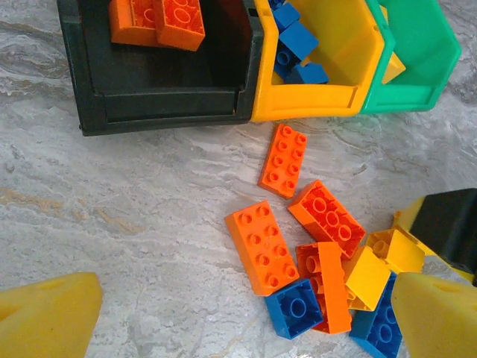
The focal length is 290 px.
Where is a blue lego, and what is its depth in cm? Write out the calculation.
Location: (294, 309)
Endpoints: (271, 318), (316, 301)
Span in the image = sqrt((316 - 271)^2 + (318 - 301)^2) = 48 px
Actual span: about 3.5 cm
Distance from the camera = focal length * actual span / span in the image = 290 * 3.5 / 48 = 21.1 cm
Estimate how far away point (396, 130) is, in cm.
34.8
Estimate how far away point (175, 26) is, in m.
0.210
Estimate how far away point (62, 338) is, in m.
0.076
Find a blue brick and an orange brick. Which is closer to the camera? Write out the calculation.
Blue brick: at (311, 74), depth: about 26.7 cm
Orange brick: at (267, 260), depth: about 21.1 cm
Depths: 21.1 < 26.7
Closer to the camera: orange brick
